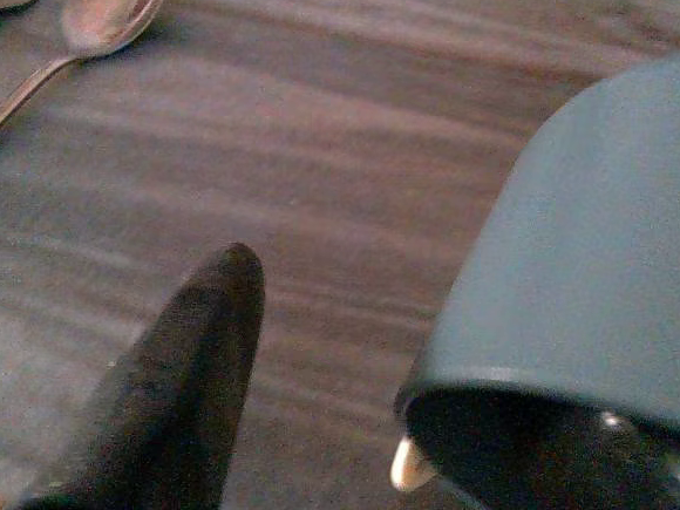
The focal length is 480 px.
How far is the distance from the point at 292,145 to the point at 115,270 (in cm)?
7.2

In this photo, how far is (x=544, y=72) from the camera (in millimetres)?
201

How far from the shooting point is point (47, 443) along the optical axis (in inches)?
4.40

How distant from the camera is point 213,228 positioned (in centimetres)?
14.6

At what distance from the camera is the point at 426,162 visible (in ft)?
0.553

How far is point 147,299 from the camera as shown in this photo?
0.132m

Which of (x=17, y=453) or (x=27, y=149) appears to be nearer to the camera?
(x=17, y=453)

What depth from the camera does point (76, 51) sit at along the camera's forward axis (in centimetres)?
17.5

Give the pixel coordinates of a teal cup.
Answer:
[589, 271]

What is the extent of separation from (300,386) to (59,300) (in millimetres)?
72

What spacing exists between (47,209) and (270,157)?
2.85 inches

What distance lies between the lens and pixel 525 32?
216 mm

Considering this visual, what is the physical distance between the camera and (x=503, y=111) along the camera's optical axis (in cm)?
18.6

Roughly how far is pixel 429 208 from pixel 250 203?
0.059m

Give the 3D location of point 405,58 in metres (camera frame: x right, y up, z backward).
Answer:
(0.027, 0.084, -0.198)

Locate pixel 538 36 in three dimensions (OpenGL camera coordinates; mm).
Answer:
(91, 100, -214)

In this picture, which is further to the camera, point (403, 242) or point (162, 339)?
point (403, 242)

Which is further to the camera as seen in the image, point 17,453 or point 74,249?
point 74,249
